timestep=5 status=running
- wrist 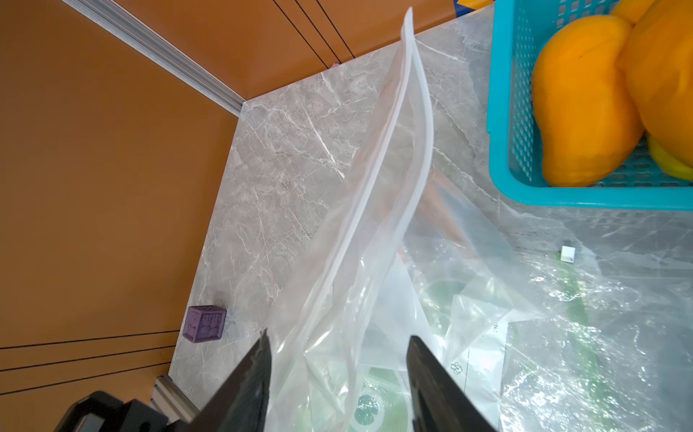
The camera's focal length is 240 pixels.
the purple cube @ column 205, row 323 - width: 78 mm
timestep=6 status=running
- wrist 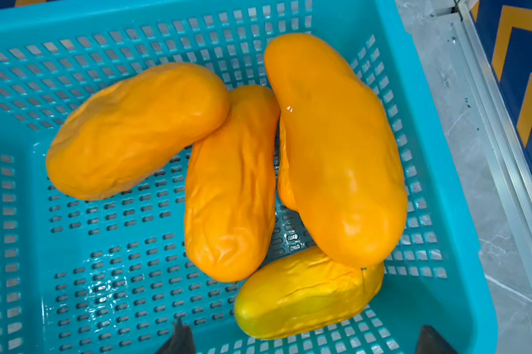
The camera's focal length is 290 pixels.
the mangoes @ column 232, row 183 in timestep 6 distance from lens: 210 mm
